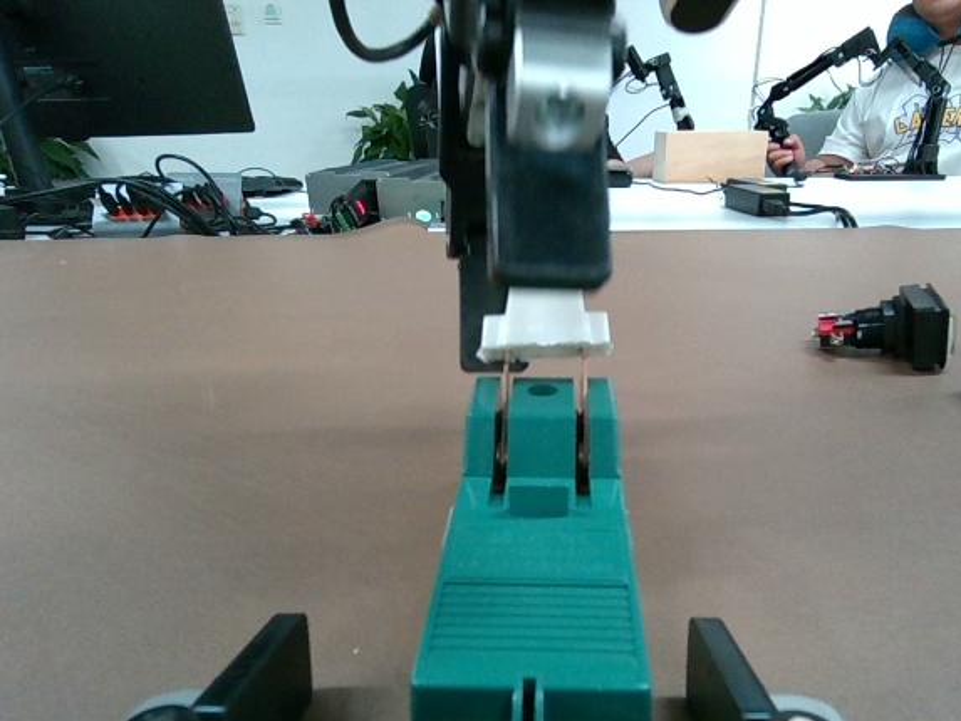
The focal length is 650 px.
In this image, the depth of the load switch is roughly 12.8 cm.
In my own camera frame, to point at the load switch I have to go up.
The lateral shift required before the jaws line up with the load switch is 0.8 cm to the right.
